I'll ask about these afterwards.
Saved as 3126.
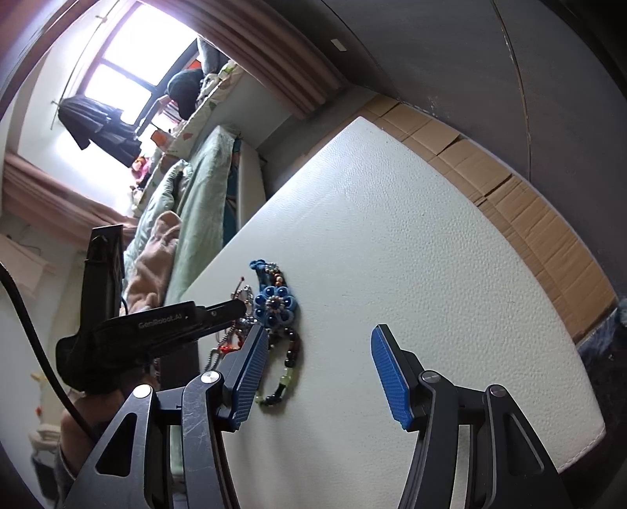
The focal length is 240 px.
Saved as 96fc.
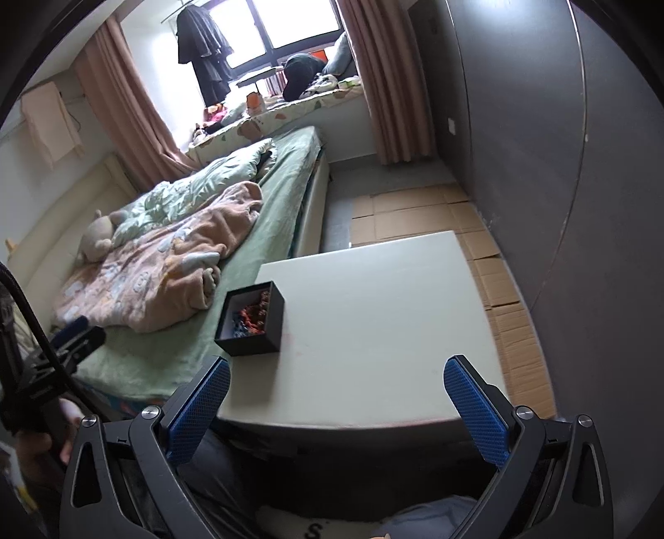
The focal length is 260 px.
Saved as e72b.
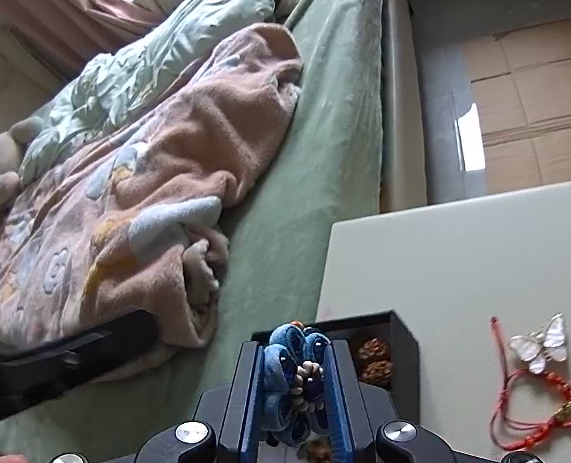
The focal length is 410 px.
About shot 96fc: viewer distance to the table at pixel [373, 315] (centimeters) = 41.4
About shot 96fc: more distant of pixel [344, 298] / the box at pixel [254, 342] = pixel [344, 298]
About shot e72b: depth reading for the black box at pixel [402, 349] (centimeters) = 22.7
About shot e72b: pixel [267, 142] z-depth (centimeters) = 49.6
